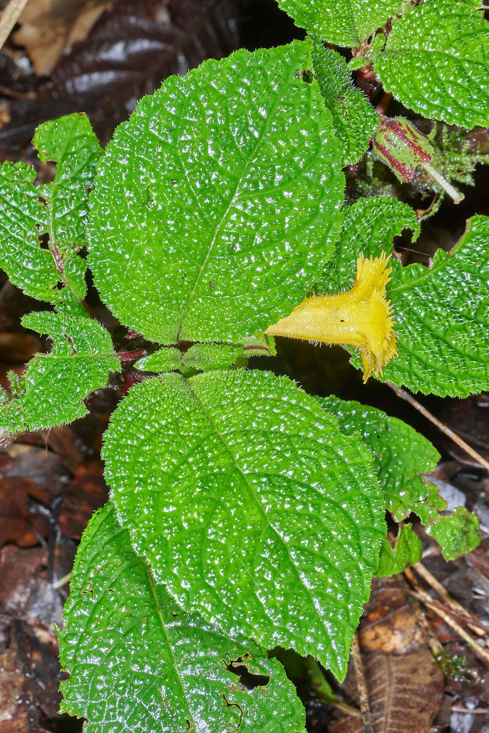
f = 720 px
### From this photo, how wide is the yellow tubular flower at [350, 316]? Answer in cm. Round it.
4 cm

